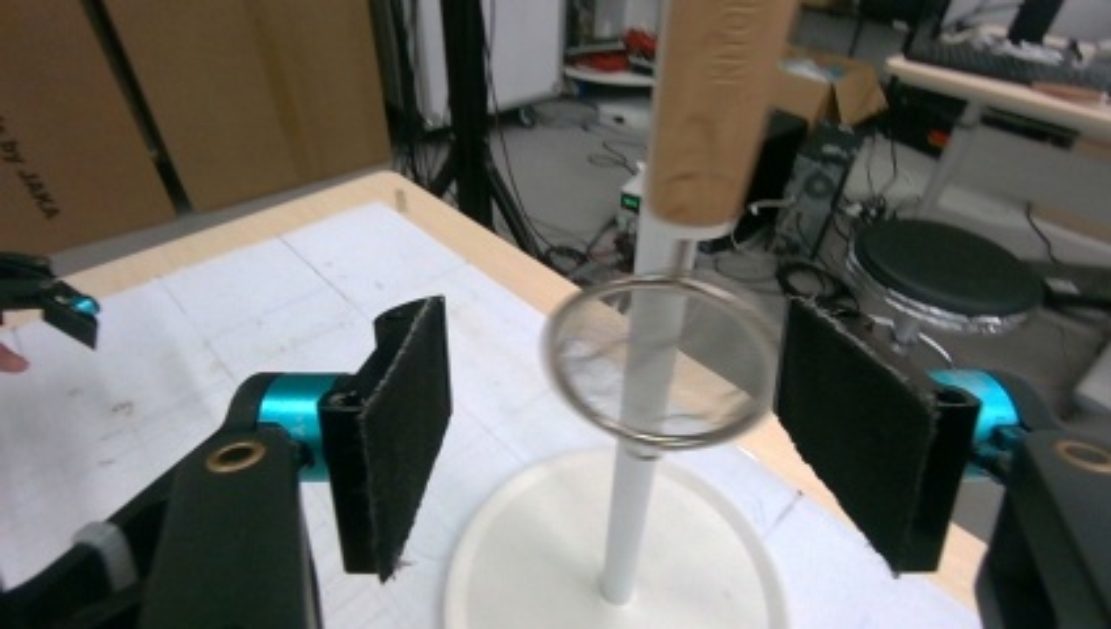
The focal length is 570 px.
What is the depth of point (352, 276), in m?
0.607
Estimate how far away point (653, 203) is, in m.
0.169
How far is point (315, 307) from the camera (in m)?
0.565
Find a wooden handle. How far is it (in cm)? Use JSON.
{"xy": [724, 40], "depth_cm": 13.4}
